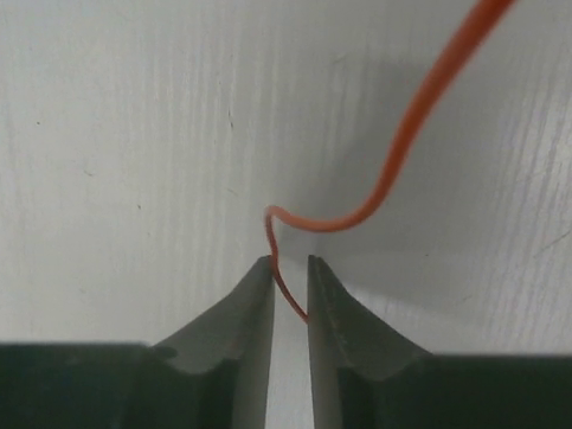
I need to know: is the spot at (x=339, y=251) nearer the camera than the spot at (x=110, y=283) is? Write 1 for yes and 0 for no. 1
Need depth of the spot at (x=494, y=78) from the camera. I'd say 5.5 in.
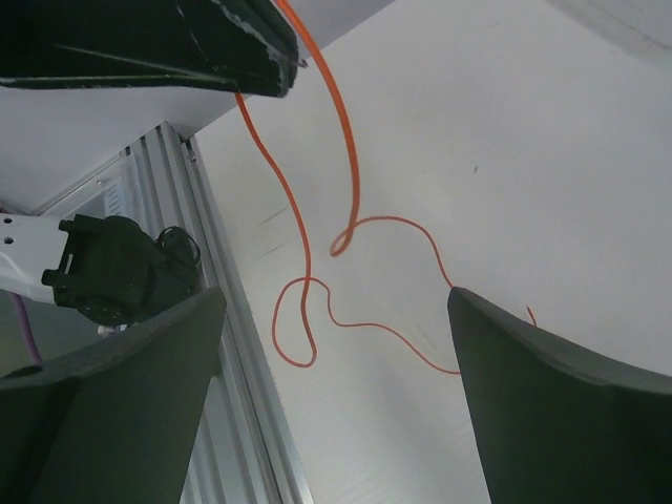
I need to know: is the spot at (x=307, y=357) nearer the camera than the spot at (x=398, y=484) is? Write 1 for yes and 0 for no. 0
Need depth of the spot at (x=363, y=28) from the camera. I'd say 21.6 in.
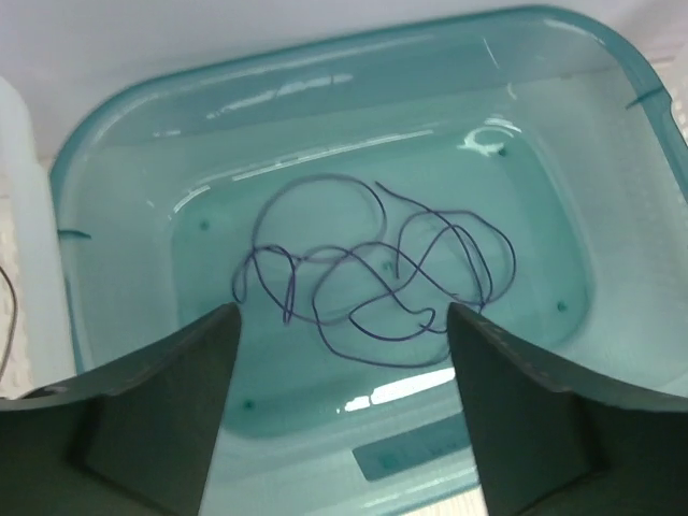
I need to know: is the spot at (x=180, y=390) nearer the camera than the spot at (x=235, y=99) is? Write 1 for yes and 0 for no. 1
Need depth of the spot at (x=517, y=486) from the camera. I'd say 3.4 in.
